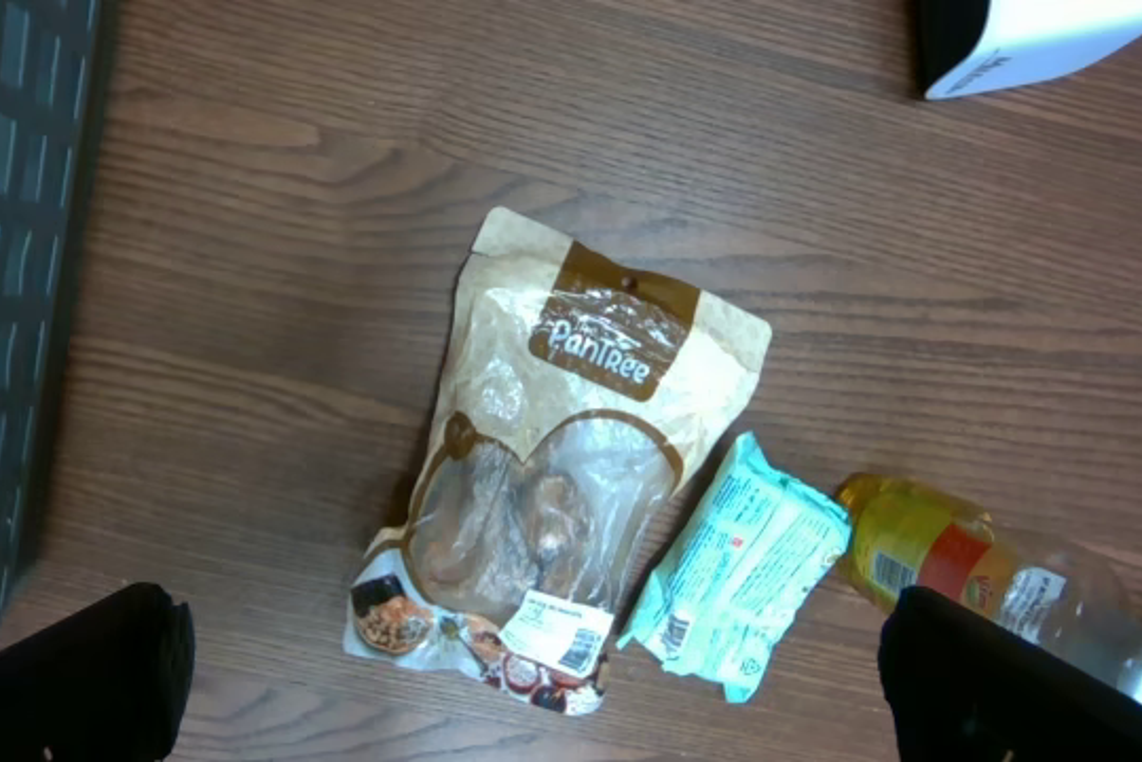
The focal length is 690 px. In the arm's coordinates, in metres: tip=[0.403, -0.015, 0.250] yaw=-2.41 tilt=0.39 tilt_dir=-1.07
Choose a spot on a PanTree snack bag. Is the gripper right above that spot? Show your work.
PanTree snack bag: pixel (605, 360)
Where the gripper would land: (468, 417)
Error right in the image ~ 0.066 m
Error up in the image ~ 0.026 m
Image right, in the arm's axes = (cos(yaw), sin(yaw)) = (cos(-2.41), sin(-2.41)) = (-0.744, -0.668)
Image up, in the arm's axes = (-sin(yaw), cos(yaw)) = (0.668, -0.744)
Move = error right * image right + error up * image up = 0.066 * (-0.744, -0.668) + 0.026 * (0.668, -0.744) = (-0.032, -0.063) m
Goal = tip + move = (0.403, -0.015) + (-0.032, -0.063) = (0.371, -0.078) m
Length of the move = sqrt((-0.032)**2 + (-0.063)**2) = 0.071 m
Lined up (within 0.02 m)? 0.071 >= 0.02, so no
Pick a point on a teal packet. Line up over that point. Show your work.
Teal packet: pixel (760, 542)
Where the gripper would land: (468, 417)
Error right in the image ~ 0.142 m
Error up in the image ~ -0.063 m
Image right, in the arm's axes = (cos(yaw), sin(yaw)) = (cos(-2.41), sin(-2.41)) = (-0.744, -0.668)
Image up, in the arm's axes = (-sin(yaw), cos(yaw)) = (0.668, -0.744)
Move = error right * image right + error up * image up = 0.142 * (-0.744, -0.668) + (-0.063) * (0.668, -0.744) = (-0.148, -0.048) m
Goal = tip + move = (0.403, -0.015) + (-0.148, -0.048) = (0.255, -0.063) m
Length of the move = sqrt((-0.148)**2 + (-0.048)**2) = 0.156 m
Lined up before the move (within 0.02 m)? 0.156 >= 0.02, so no
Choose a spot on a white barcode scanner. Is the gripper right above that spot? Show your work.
White barcode scanner: pixel (997, 43)
Where the gripper would land: (468, 417)
Error right in the image ~ 0.226 m
Error up in the image ~ 0.165 m
Image right, in the arm's axes = (cos(yaw), sin(yaw)) = (cos(-2.41), sin(-2.41)) = (-0.744, -0.668)
Image up, in the arm's axes = (-sin(yaw), cos(yaw)) = (0.668, -0.744)
Move = error right * image right + error up * image up = 0.226 * (-0.744, -0.668) + 0.165 * (0.668, -0.744) = (-0.058, -0.274) m
Goal = tip + move = (0.403, -0.015) + (-0.058, -0.274) = (0.345, -0.289) m
Length of the move = sqrt((-0.058)**2 + (-0.274)**2) = 0.280 m
Lined up (within 0.02 m)? 0.280 >= 0.02, so no
